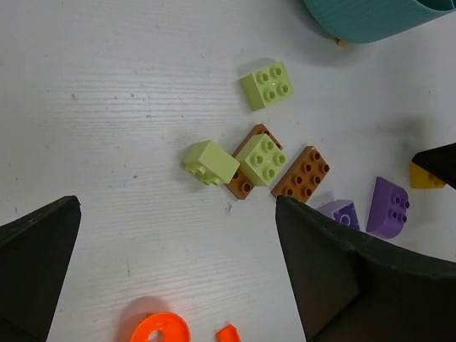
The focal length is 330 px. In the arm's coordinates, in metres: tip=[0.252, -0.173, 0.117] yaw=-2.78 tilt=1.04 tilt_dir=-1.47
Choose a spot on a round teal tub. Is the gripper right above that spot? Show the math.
Round teal tub: at (365, 1)
Going straight down, the gripper lands at: (121, 200)
Gap right in the picture ≈ 0.183 m
Gap up in the picture ≈ 0.161 m
Picture right, in the arm's axes = (cos(yaw), sin(yaw)) = (cos(-2.78), sin(-2.78)) = (-0.935, -0.354)
Picture up, in the arm's axes = (-sin(yaw), cos(yaw)) = (0.354, -0.935)
Move = gap right × picture right + gap up × picture up = 0.183 × (-0.935, -0.354) + 0.161 × (0.354, -0.935) = (-0.114, -0.215) m
New position = tip + move = (0.252, -0.173) + (-0.114, -0.215) = (0.138, -0.388) m
Length of the move = √((-0.114)² + (-0.215)²) = 0.243 m
Lined up (within 0.02 m)? 0.243 ≥ 0.02, so no
